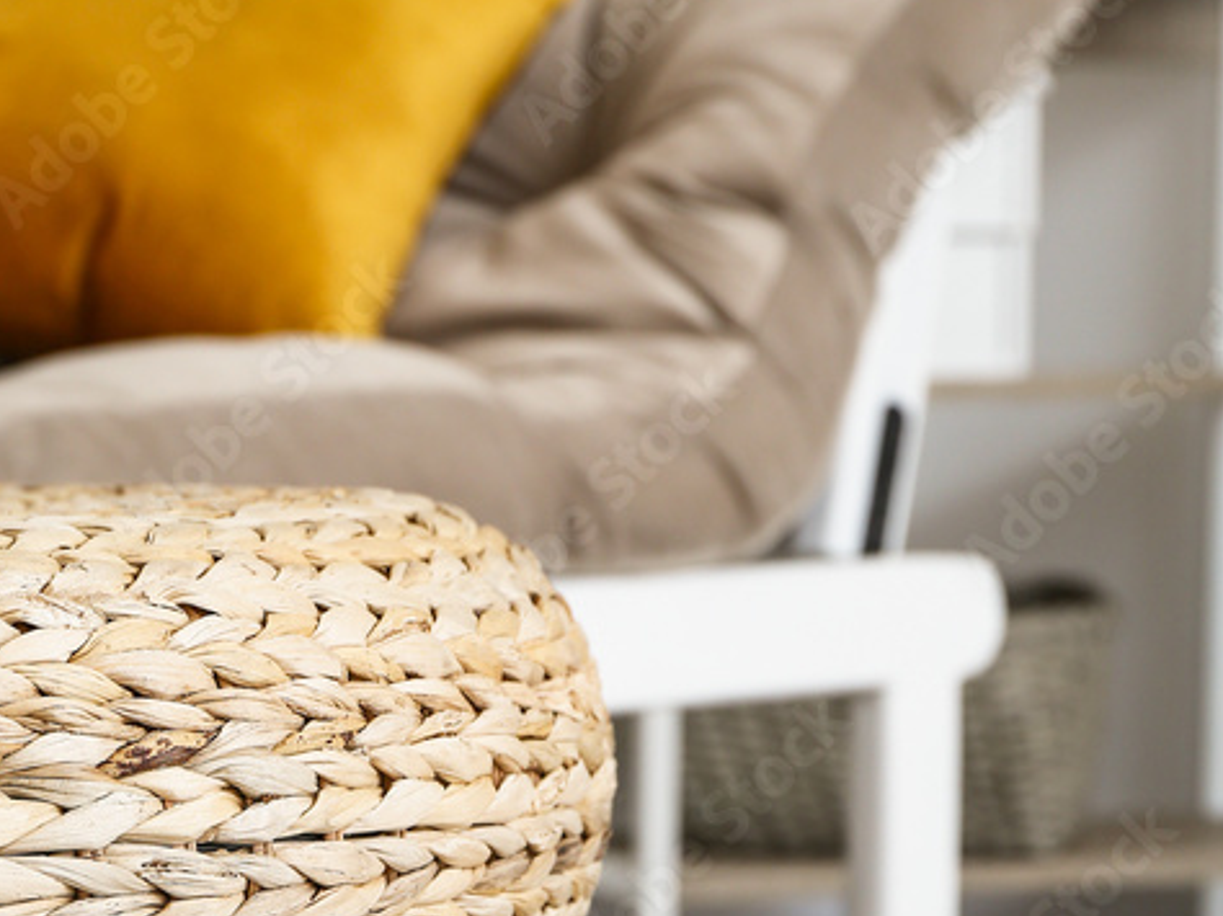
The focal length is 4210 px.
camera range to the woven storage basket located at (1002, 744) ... 2.80m
